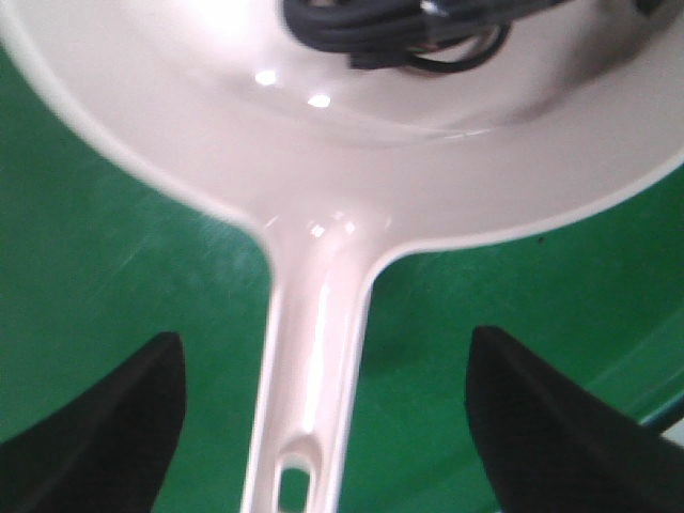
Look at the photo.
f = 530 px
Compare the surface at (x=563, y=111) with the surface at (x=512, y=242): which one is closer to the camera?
The surface at (x=563, y=111).
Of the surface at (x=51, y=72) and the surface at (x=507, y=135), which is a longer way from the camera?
The surface at (x=507, y=135).
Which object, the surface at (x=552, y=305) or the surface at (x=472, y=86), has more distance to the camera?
The surface at (x=552, y=305).
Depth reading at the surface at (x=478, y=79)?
183 millimetres.
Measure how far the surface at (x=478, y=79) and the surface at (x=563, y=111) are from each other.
30 millimetres.
